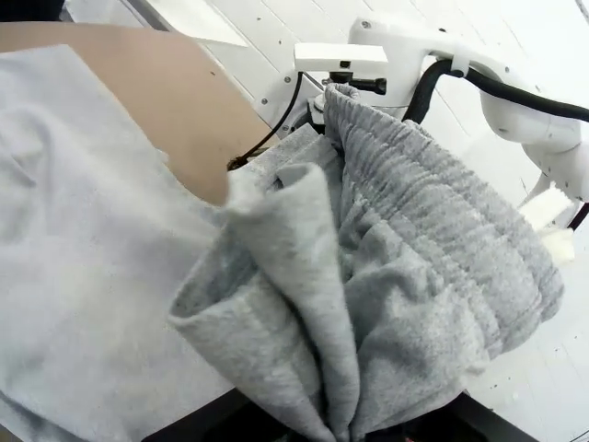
Which one's nearer, the spot at 291,21 or the pant leg cloth near 84,277?
Answer: The pant leg cloth near 84,277.
So is the spot at 201,201 further from the camera than 500 millimetres, would you say?
Answer: Nope.
Tell me the distance from the camera to the spot at 91,40.
Answer: 365 millimetres.
The spot at 76,58 is how far from the camera?
Answer: 320 millimetres.
Between the spot at 94,388 and the spot at 551,348, which is nearer the lens?
Answer: The spot at 94,388.
Estimate how far the pant leg cloth near 84,277 lies from the spot at 201,201 in the physical scene.
Answer: 183 millimetres.
Tell me how far it is between the spot at 76,58 and the spot at 291,21.
Answer: 1489 millimetres.
Need depth of the spot at 211,24 from the camera.
Answer: 968 millimetres.
